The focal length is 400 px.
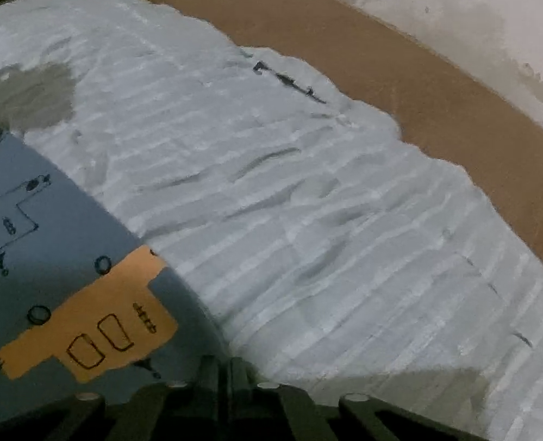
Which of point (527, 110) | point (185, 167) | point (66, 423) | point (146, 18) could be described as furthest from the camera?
point (527, 110)

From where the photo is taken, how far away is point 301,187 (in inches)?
9.94

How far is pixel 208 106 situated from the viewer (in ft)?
0.987

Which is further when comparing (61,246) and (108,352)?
(61,246)

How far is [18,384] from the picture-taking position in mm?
115

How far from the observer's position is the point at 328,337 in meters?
0.176

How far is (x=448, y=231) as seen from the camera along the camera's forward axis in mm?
251

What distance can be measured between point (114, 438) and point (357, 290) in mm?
154

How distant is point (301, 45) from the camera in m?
0.648

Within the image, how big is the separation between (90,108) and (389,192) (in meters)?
0.222

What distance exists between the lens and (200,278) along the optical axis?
0.616 feet

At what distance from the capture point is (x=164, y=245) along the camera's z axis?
0.197 metres

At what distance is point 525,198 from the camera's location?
0.502 m

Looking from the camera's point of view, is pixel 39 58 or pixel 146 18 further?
pixel 146 18

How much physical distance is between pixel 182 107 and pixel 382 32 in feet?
2.596

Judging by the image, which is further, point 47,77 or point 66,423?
point 47,77

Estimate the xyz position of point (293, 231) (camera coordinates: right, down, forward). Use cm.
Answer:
(1.2, 0.6, 22.2)

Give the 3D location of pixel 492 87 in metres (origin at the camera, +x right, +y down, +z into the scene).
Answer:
(0.584, -0.360, 0.918)

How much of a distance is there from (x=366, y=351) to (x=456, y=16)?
105.6 cm

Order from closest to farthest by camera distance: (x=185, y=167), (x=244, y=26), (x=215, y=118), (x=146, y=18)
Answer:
(x=185, y=167) → (x=215, y=118) → (x=146, y=18) → (x=244, y=26)

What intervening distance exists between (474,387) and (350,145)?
0.198m

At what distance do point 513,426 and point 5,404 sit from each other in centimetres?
22.4

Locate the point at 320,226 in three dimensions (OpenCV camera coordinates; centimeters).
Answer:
(2.8, 0.3, 22.9)
